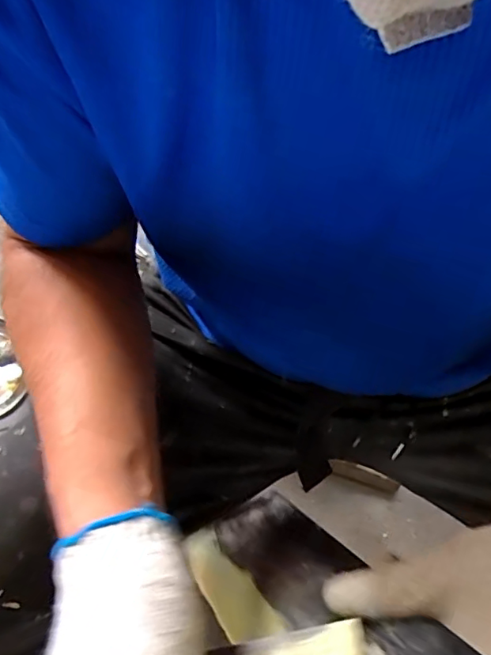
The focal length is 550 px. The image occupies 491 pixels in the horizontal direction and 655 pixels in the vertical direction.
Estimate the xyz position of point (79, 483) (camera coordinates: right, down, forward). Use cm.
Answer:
(-7.4, 7.1, 23.8)

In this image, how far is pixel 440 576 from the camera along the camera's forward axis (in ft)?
0.843

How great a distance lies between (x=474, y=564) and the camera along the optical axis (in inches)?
10.01

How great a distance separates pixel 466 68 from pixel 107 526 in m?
0.215

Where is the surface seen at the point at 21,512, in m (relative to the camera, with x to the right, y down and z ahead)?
(-0.151, 0.126, 0.355)

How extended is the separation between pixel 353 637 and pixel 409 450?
248 millimetres

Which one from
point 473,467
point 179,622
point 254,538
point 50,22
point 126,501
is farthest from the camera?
point 473,467

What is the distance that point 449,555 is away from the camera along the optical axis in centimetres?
26.3

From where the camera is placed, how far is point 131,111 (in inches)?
9.80

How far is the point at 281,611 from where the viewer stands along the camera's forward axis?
0.297 metres

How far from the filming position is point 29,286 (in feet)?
1.097

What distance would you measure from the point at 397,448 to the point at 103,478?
11.23 inches

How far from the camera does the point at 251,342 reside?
0.395 metres

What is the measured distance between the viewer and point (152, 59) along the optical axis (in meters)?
0.228

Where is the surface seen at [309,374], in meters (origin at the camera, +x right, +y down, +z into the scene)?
(0.046, 0.036, 0.393)

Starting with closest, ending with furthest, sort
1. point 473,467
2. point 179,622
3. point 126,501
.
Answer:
point 179,622, point 126,501, point 473,467

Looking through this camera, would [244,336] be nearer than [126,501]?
No

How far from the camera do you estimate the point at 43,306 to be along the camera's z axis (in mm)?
322

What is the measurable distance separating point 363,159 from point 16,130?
16.6 centimetres

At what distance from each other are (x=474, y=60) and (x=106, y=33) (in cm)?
13.3

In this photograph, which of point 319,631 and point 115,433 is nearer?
point 319,631

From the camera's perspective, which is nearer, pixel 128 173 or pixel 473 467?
pixel 128 173
